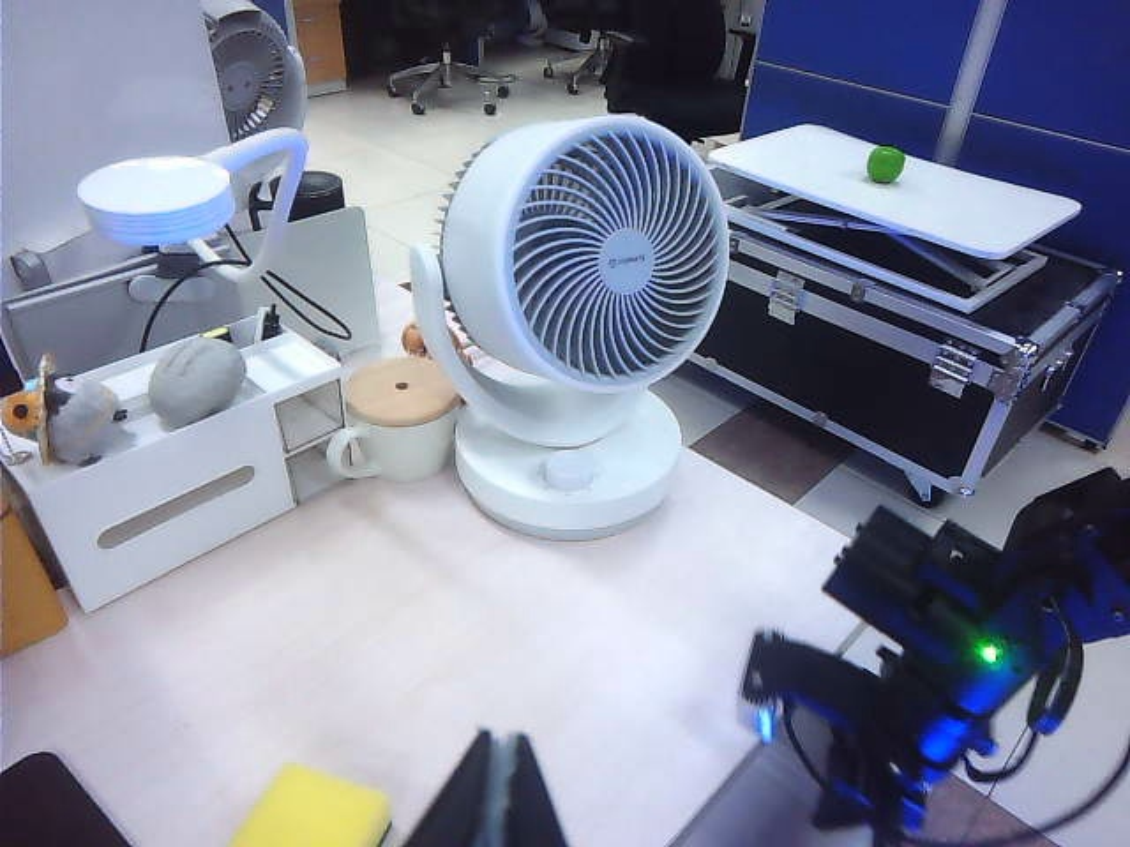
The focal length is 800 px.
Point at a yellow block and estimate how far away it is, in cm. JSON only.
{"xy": [308, 810], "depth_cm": 45.2}
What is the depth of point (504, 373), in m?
0.694
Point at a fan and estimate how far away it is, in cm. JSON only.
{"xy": [578, 265], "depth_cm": 55.8}
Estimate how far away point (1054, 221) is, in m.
1.703
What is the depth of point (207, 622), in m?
0.596
